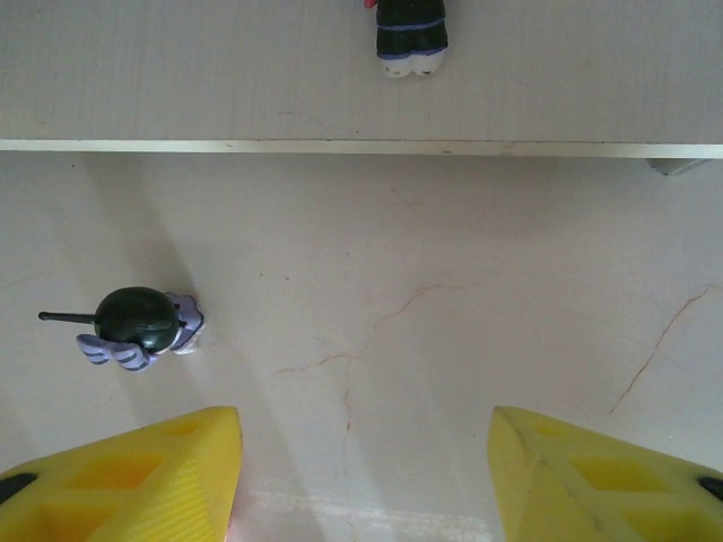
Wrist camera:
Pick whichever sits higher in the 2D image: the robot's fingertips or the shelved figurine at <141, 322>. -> the shelved figurine at <141, 322>
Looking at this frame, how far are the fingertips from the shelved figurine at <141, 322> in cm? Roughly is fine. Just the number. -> 14
